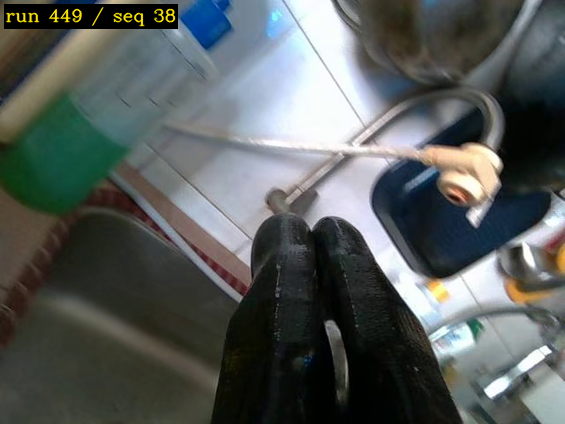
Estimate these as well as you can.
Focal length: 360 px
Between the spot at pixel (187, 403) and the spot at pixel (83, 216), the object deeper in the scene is the spot at pixel (187, 403).
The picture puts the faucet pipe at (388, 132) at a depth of 509mm.
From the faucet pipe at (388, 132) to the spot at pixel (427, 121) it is 62mm.
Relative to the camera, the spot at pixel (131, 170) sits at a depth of 443mm.
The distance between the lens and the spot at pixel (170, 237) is 421mm.
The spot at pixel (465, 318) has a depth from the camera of 718mm.
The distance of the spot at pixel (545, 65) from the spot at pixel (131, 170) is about 476mm.
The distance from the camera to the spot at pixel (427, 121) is 515mm.
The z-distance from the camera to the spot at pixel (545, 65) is 363mm.
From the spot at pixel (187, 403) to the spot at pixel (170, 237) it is 241mm.
